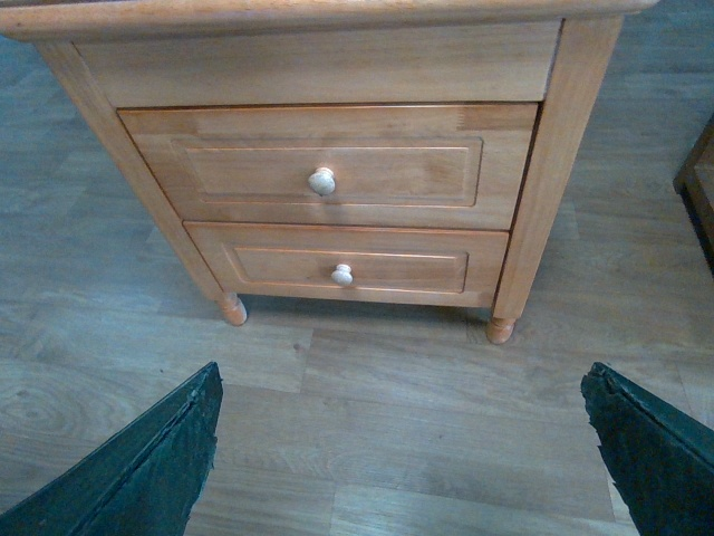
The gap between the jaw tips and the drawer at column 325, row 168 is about 34.5 centimetres.
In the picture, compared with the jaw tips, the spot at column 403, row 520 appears lower.
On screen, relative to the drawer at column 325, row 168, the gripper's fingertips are lower.
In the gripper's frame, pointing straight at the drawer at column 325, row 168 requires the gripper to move down.
